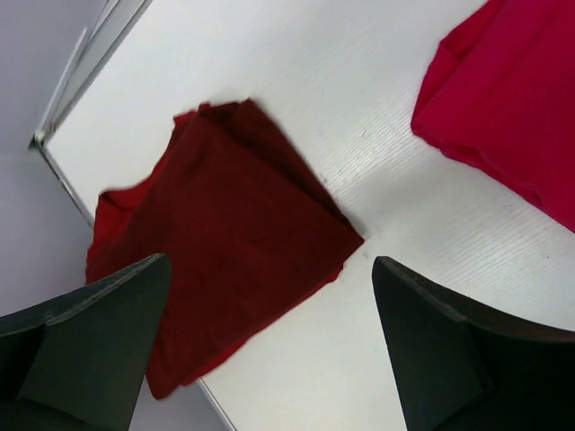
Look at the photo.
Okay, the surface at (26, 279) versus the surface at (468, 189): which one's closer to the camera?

The surface at (468, 189).

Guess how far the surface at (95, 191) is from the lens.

18.6 in.

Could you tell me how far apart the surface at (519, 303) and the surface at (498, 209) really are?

3.4 in.

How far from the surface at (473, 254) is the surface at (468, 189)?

2.4 in.

